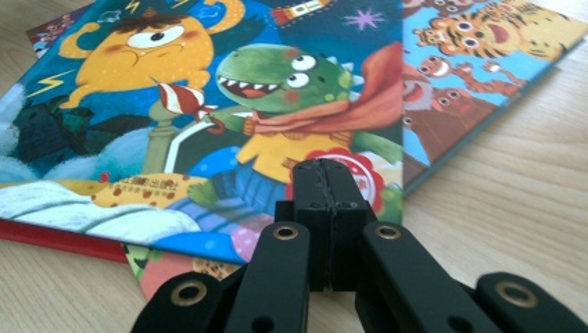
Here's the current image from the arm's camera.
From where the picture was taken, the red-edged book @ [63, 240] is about 13.6 cm away.
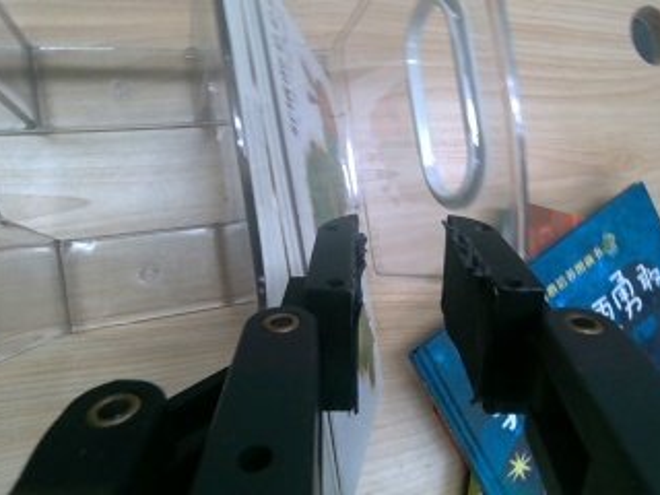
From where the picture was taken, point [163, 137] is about 24.7 cm away.
